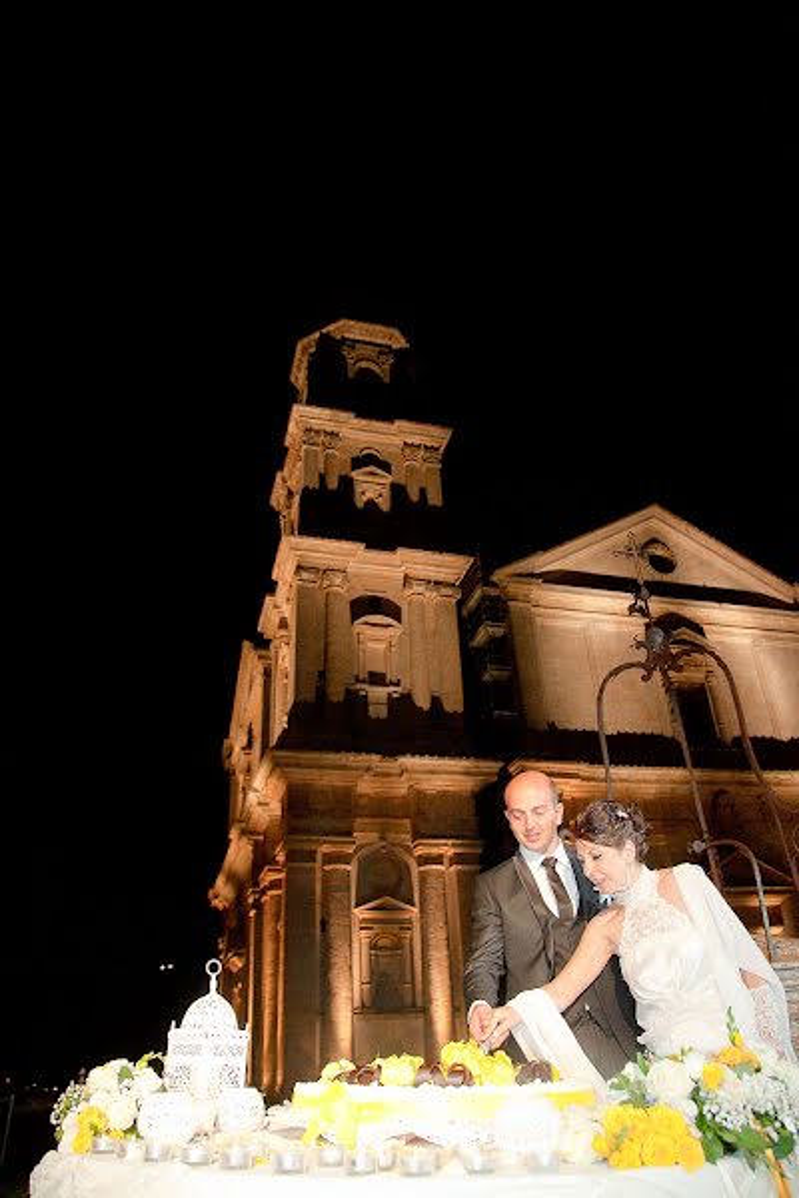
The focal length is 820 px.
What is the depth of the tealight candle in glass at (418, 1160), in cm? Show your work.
Edges: (399, 1160), (437, 1160)
Real size ≈ 12.6 cm
Size in pixels = 437 − 399 = 38 px
Depth = focal length × real size ÷ size in pixels = 820 × 12.6 ÷ 38 = 271.9 cm
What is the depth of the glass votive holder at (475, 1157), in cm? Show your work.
Edges: (459, 1158), (496, 1158)
Real size ≈ 12.5 cm
Size in pixels = 496 − 459 = 37 px
Depth = focal length × real size ÷ size in pixels = 820 × 12.5 ÷ 37 = 277.0 cm
